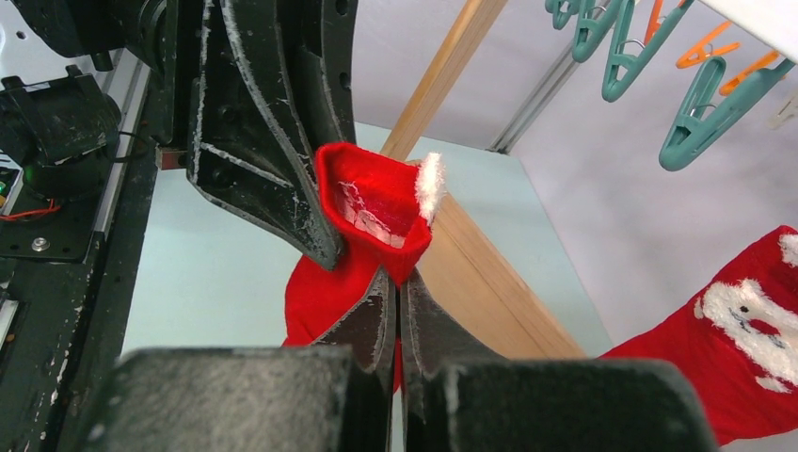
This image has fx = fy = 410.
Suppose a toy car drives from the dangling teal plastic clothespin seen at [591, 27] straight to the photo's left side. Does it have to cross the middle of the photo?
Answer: yes
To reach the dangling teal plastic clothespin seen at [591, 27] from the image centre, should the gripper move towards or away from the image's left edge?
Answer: away from
